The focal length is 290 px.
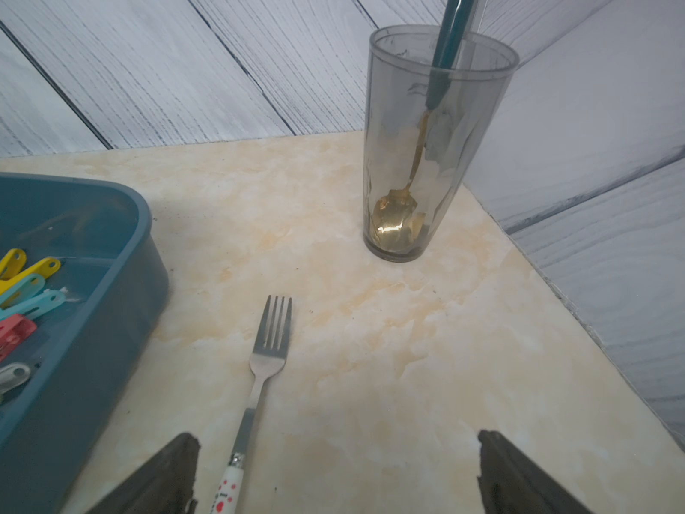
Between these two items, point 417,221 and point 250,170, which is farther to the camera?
point 250,170

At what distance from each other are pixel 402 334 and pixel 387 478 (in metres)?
0.082

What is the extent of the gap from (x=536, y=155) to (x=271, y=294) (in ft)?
0.963

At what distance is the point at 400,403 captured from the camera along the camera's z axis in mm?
175

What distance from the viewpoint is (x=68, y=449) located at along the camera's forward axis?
0.133 meters

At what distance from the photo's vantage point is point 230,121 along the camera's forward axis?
0.378 metres

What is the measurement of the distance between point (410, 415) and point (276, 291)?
12.3cm

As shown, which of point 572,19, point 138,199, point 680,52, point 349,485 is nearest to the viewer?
point 349,485

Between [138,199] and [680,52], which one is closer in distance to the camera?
[138,199]

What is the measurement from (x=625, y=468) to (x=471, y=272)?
140 mm

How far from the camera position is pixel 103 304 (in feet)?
0.473

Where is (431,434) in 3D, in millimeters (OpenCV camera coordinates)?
(52, 97, 165)

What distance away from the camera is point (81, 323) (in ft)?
0.434

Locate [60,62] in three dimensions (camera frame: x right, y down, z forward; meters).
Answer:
(-0.294, -0.189, 0.306)

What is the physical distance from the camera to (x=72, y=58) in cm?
30.6

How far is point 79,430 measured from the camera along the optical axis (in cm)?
13.8

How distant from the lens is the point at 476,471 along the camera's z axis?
0.154m

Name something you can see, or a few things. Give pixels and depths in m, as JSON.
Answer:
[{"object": "tumbler", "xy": [425, 155], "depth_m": 0.176}, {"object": "fork", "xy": [269, 355], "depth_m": 0.187}, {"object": "yellow pin", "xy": [7, 280], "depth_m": 0.206}]
